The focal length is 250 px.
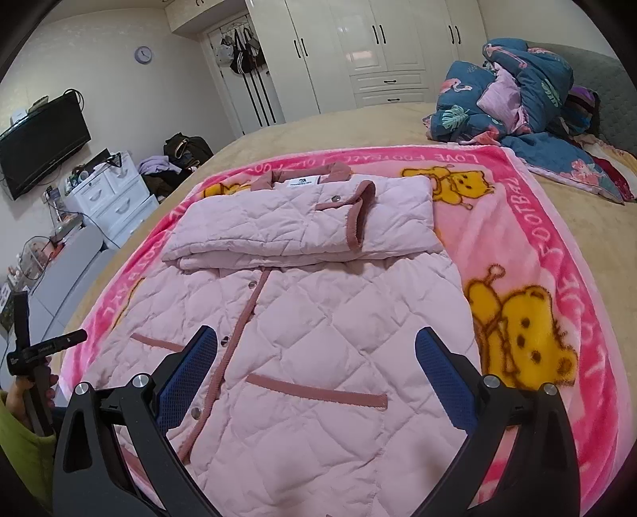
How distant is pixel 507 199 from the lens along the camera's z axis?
37.4cm

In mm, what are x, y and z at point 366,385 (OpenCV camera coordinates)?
(46, 115, 202)

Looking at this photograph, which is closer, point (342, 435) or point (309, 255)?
point (342, 435)

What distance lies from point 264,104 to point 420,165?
3108 millimetres

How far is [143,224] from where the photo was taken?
2.640ft

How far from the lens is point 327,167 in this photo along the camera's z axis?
1.893ft

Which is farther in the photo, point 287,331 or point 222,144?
point 222,144

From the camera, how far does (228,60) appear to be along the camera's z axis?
7.442ft

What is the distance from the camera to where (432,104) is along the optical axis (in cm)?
120.9

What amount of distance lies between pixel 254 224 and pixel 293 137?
931 millimetres

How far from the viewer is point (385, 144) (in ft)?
2.475

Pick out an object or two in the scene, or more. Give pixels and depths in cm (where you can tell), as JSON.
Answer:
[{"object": "pale pink quilted jacket", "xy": [311, 318], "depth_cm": 28.0}, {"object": "bright pink bear-print blanket", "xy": [530, 247]}, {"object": "wall TV", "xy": [40, 143]}, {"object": "collar", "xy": [337, 172], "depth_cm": 52.0}, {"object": "crumpled dark-blue floral quilt", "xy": [518, 92]}]

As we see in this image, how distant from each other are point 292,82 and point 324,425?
9.127ft

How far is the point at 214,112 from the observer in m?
2.676

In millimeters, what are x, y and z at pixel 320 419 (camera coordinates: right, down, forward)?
(3, 141, 185)

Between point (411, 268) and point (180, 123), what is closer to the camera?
point (411, 268)

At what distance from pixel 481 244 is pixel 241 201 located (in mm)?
428

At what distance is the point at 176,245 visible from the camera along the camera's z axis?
411 millimetres
